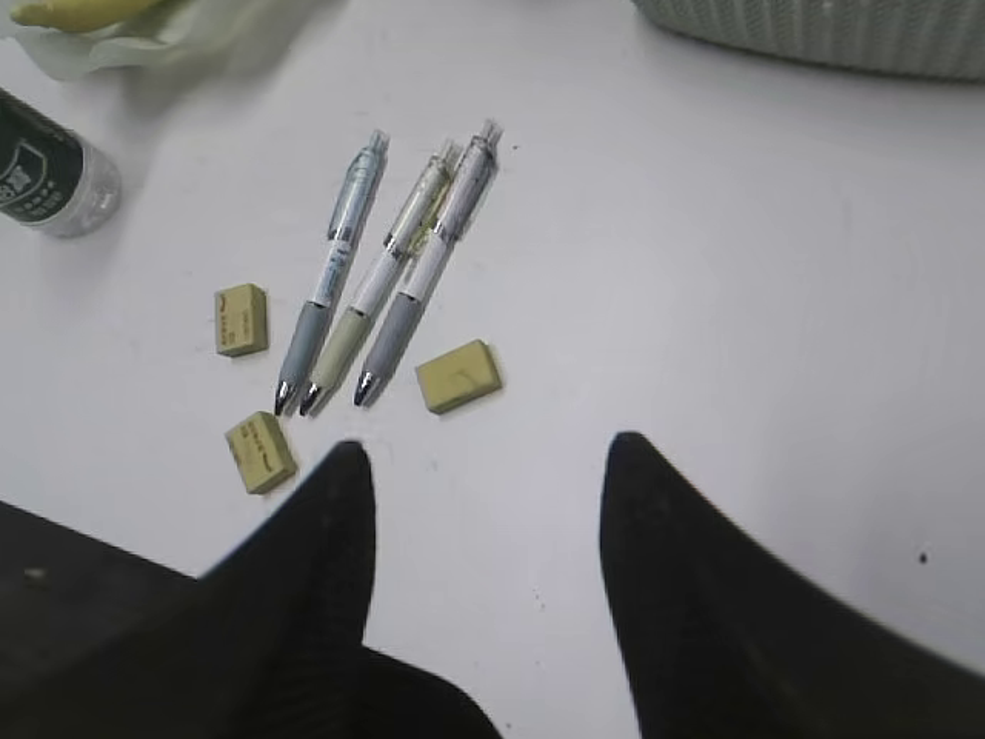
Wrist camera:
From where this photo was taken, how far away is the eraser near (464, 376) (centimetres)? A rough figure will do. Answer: 31 cm
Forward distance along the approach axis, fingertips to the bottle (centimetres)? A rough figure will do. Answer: 28 cm
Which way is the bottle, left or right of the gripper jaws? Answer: left
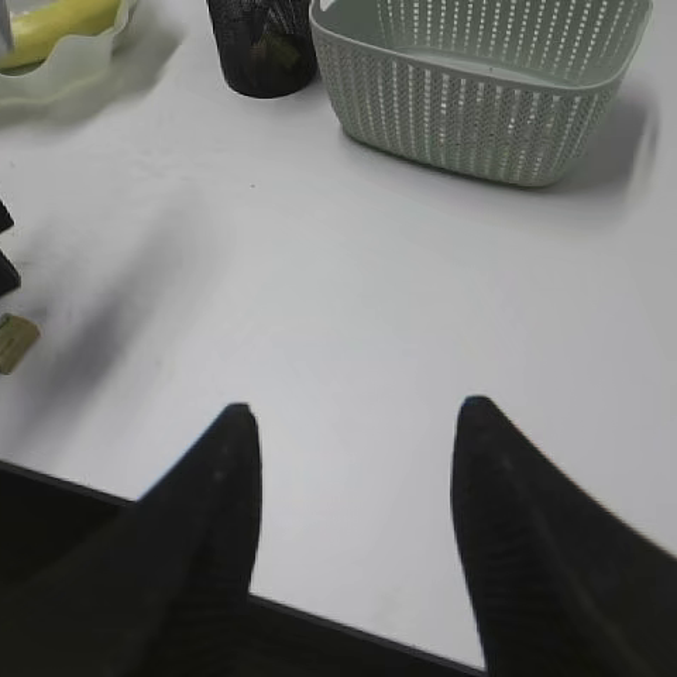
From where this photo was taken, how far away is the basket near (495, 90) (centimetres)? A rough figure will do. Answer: 40 cm
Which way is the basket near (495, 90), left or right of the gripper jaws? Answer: right
